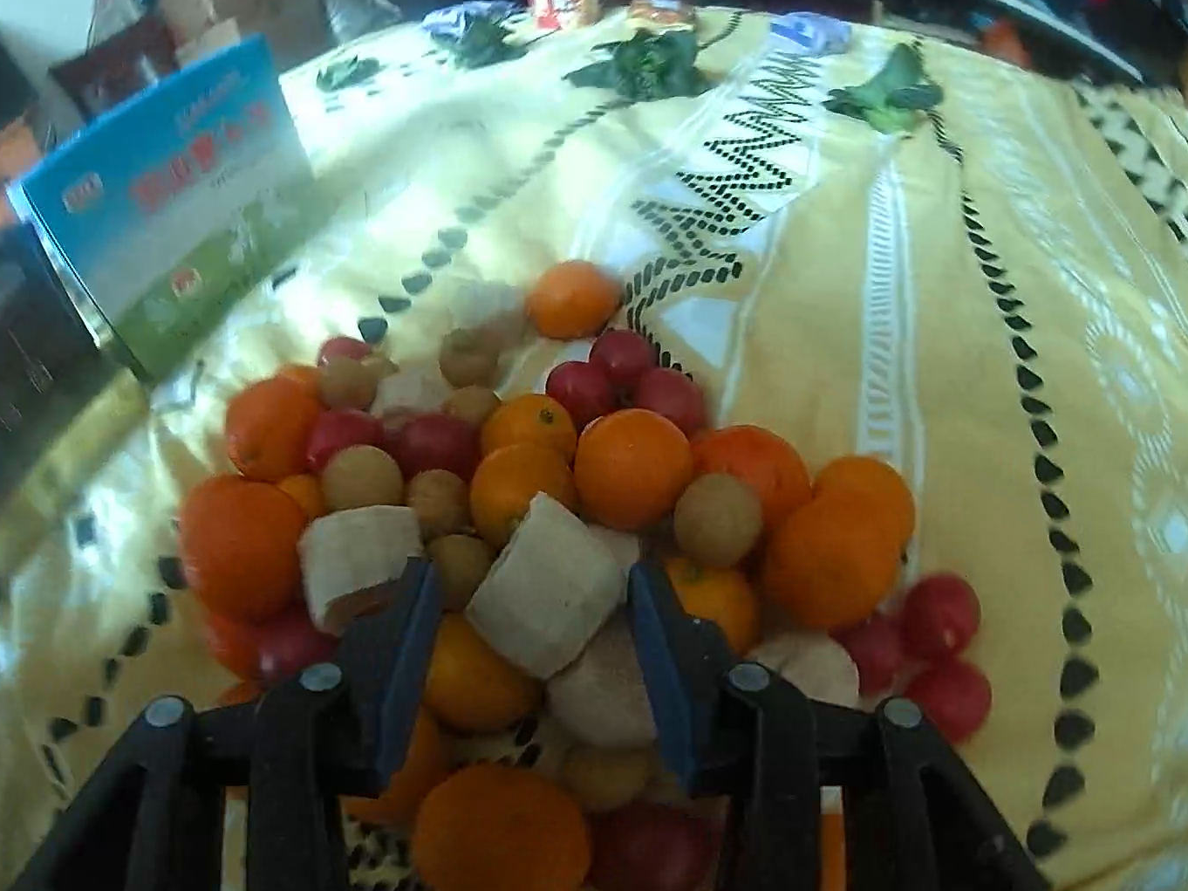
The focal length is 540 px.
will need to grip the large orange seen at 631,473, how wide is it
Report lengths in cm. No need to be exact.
That'd be about 3 centimetres.
